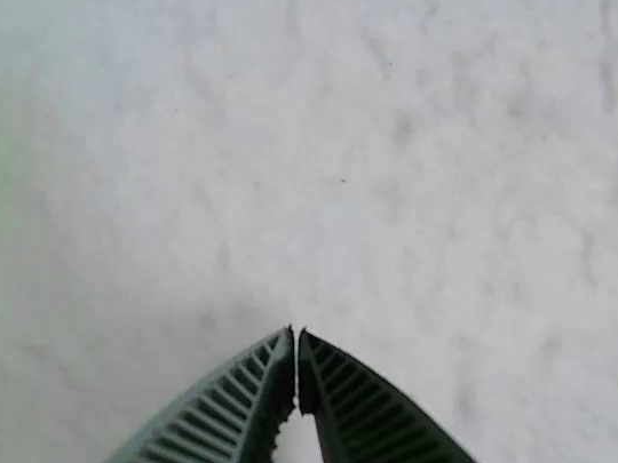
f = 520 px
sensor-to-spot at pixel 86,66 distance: 18.0 cm.
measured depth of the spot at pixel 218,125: 17.3 cm.
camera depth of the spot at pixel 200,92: 17.5 cm.
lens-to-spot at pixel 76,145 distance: 17.5 cm.
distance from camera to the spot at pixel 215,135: 17.2 cm.
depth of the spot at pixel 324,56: 17.5 cm.
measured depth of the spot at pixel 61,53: 18.1 cm.
